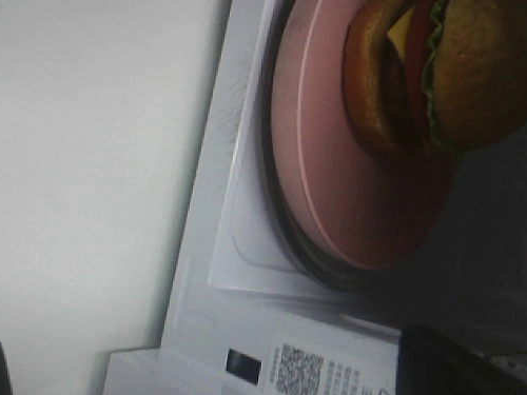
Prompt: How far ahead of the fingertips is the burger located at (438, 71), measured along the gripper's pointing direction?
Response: 18.0 cm

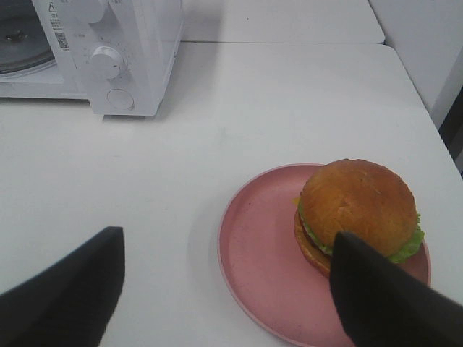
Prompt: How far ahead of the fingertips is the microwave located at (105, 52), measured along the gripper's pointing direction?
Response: 36.5 cm

